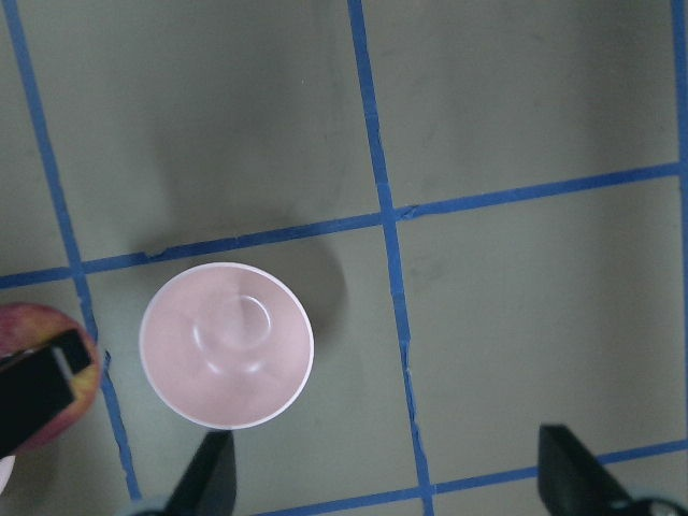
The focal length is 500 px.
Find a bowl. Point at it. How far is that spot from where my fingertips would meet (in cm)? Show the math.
Where the fingertips would meet: at (383, 439), depth ≈ 16.0 cm
Bowl: at (227, 346), depth ≈ 40.4 cm
Forward = object depth - fingertip depth = 40.4 - 16.0 = 24.4 cm
Right of the fingertips ≈ -10.8 cm
Down from the fingertips ≈ 1.3 cm
Distance = sqrt(forward^2 + right^2 + down^2) = sqrt(24.4^2 + (-10.8)^2 + 1.3^2) = 26.7 cm
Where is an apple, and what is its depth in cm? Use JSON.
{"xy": [43, 324], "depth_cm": 26.5}
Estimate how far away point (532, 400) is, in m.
0.420
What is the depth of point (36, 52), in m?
0.359
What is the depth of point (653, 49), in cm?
37.5
